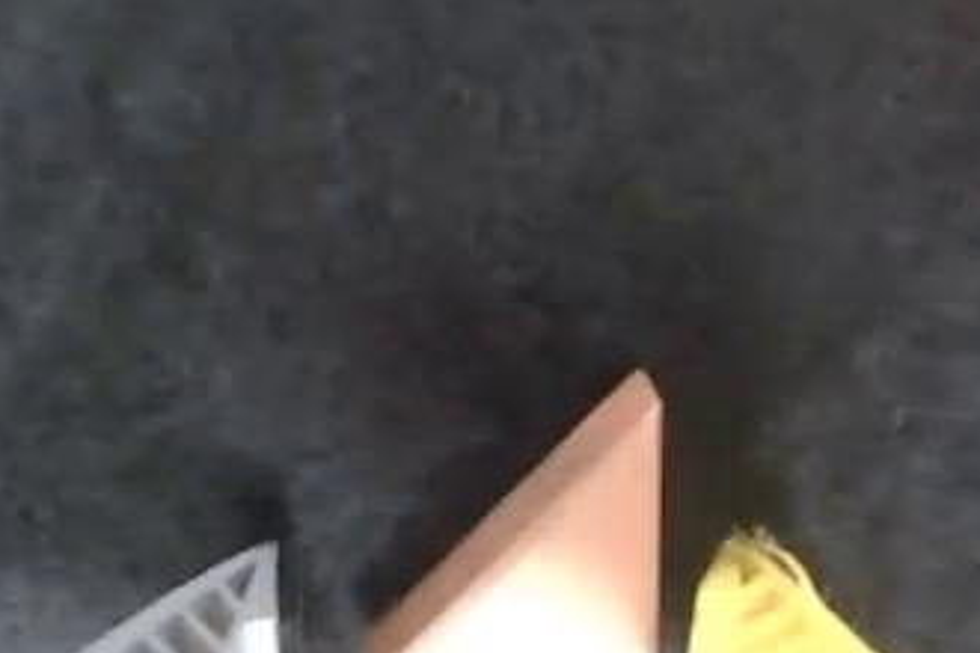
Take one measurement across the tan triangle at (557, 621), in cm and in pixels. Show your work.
Real span ≈ 2.4 cm
Opposite edges: (382, 619), (658, 623)
Span in pixels = √((658 − 382)² + (623 − 619)²) = 276 px
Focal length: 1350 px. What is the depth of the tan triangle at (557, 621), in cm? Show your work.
Distance = focal length × real span ÷ span in pixels = 1350 × 2.4 ÷ 276 = 11.7 cm
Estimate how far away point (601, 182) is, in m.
0.103
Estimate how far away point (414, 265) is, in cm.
10.5
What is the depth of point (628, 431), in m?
0.108
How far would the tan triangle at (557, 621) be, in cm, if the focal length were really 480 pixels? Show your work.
Distance = focal length × real span ÷ span in pixels = 480 × 2.4 ÷ 276 = 4.2 cm
